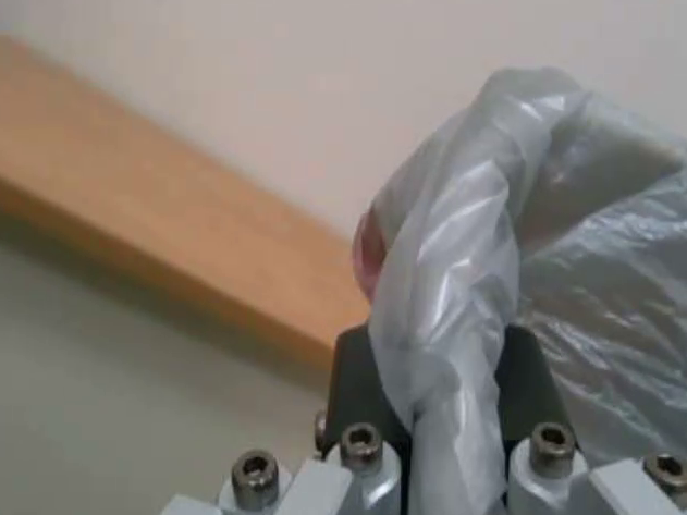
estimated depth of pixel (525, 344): 11.8 cm
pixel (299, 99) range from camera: 63.2 cm
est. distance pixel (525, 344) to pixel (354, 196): 55.5 cm
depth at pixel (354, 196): 66.8 cm
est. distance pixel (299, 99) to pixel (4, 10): 29.6 cm
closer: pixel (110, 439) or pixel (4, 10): Pixel (110, 439)
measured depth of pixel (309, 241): 54.9 cm
